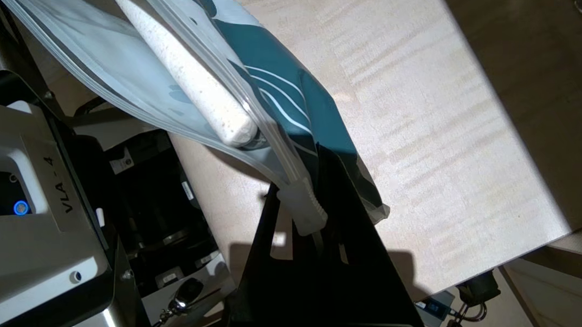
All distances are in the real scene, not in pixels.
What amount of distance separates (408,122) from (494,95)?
5.5 cm

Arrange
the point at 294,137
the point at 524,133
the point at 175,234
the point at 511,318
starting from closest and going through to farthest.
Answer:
the point at 294,137, the point at 524,133, the point at 175,234, the point at 511,318

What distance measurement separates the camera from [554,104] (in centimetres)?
22.2

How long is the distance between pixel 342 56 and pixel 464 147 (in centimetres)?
9.7

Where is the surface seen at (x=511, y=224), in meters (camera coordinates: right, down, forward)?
(0.134, 0.037, 0.218)

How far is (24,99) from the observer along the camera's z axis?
0.357 metres

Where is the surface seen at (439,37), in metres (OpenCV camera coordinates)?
(0.095, -0.081, 0.229)

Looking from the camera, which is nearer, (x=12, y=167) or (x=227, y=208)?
(x=227, y=208)

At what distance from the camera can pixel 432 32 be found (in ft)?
0.752

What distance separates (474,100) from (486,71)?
2.1 cm

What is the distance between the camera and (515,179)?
21.9 centimetres

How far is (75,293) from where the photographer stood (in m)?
0.326

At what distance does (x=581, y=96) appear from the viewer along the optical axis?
0.221m

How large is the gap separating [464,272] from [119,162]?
2.490 ft

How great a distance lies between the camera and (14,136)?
0.301m

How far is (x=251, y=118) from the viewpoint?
0.274 feet

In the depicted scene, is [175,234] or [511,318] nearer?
[175,234]

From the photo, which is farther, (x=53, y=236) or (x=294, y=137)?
(x=53, y=236)

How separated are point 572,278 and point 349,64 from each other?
18.0cm

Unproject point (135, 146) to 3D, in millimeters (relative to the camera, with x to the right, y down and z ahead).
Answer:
(-354, -38, 784)

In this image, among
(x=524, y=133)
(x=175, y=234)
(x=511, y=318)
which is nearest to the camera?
(x=524, y=133)

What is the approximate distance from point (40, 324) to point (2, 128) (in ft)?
0.605

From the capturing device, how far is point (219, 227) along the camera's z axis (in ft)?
0.769
